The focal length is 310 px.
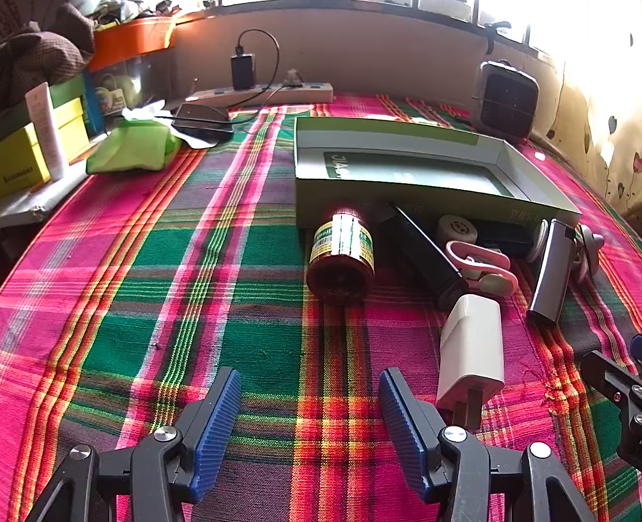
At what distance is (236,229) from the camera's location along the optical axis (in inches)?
7.78

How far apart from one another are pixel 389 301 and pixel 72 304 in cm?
19.2

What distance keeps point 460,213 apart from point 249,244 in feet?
0.462

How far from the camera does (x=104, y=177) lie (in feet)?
0.907

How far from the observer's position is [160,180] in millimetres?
258

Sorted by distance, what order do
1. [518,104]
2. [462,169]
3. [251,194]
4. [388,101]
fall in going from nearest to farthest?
[251,194] < [462,169] < [518,104] < [388,101]

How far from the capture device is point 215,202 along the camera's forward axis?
0.735ft

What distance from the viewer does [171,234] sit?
0.195m

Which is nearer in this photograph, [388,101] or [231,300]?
[231,300]

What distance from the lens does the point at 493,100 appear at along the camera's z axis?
39.3cm

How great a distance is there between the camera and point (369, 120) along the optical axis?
0.284 metres

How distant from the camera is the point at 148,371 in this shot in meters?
0.119

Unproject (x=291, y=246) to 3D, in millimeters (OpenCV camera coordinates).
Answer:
(-18, -9, 185)

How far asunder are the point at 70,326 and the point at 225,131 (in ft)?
0.871

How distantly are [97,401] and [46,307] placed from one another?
0.308 ft

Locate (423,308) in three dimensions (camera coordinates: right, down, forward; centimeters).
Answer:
(5.4, 2.4, 15.3)

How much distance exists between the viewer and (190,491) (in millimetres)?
53

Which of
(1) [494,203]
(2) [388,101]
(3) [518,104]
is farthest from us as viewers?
(2) [388,101]

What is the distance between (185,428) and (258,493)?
0.041 meters

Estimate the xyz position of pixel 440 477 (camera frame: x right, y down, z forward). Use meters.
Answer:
(0.031, 0.053, 0.058)

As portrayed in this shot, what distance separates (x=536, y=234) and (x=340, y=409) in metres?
0.183

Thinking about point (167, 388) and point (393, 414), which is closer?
point (393, 414)
